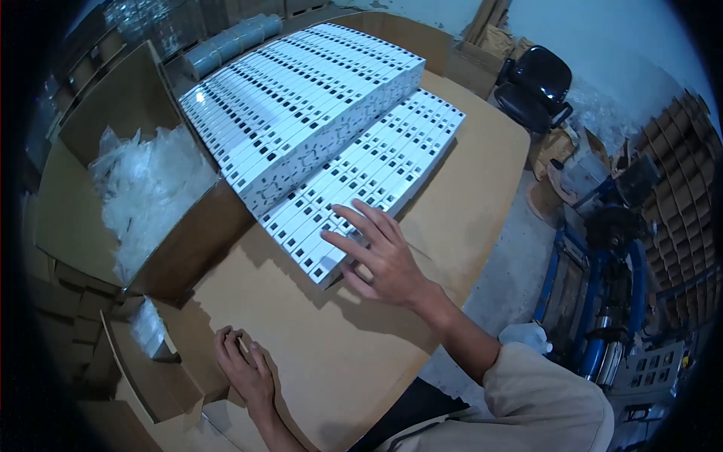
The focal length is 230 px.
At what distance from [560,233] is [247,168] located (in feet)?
6.203

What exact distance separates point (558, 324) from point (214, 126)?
184.5 cm

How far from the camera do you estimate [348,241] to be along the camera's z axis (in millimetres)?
284

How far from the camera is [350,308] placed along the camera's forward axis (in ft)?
1.256

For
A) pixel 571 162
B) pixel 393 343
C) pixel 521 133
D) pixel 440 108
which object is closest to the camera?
pixel 393 343

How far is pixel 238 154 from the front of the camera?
0.967ft

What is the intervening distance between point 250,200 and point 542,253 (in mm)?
1644

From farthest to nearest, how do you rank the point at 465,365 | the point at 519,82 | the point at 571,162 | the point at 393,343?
the point at 519,82, the point at 571,162, the point at 393,343, the point at 465,365

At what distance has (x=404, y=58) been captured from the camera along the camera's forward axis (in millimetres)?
469

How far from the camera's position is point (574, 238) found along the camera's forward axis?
130.6 cm

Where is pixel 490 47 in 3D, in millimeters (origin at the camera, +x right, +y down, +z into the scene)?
(1255, -1806, 1857)

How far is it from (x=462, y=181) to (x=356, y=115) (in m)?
0.312

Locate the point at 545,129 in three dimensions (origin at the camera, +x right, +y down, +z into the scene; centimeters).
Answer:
(136.0, -65.6, 141.1)

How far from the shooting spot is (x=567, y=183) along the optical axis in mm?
1180

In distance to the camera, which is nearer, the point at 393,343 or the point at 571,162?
the point at 393,343

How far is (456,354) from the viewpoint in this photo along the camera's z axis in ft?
1.001

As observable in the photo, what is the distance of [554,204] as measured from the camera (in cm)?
142.7

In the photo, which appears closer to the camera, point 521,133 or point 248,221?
point 248,221

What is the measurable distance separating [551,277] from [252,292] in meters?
1.626

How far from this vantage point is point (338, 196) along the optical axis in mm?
386

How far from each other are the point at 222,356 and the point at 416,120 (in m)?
0.614

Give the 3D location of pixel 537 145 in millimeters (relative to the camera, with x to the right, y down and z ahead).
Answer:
(1301, -529, 1495)

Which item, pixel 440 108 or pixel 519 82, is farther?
pixel 519 82
